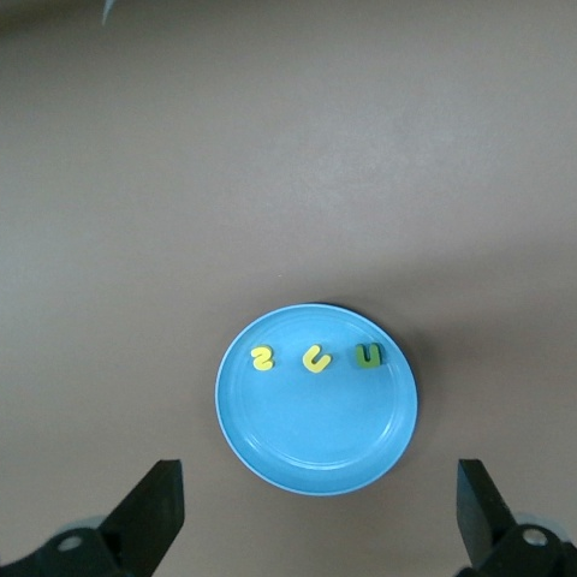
1. Let's figure out how wide the blue plate @ (319, 421) is.
A: 0.13 metres B: 0.20 metres C: 0.08 metres
B
